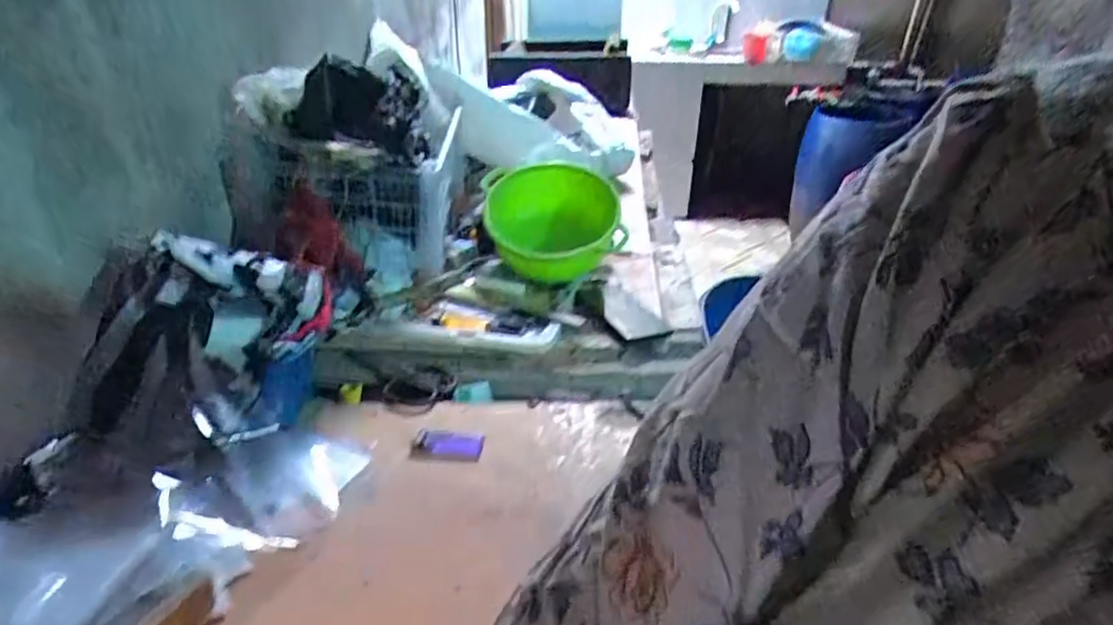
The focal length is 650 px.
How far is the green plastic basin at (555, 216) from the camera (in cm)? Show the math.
Edges: (483, 225), (624, 225)
Physical size ≈ 22.3 cm
Apparent size = 624 - 483 = 141 px
Depth = focal length * physical size / apparent size = 650 * 22.3 / 141 = 102.8 cm
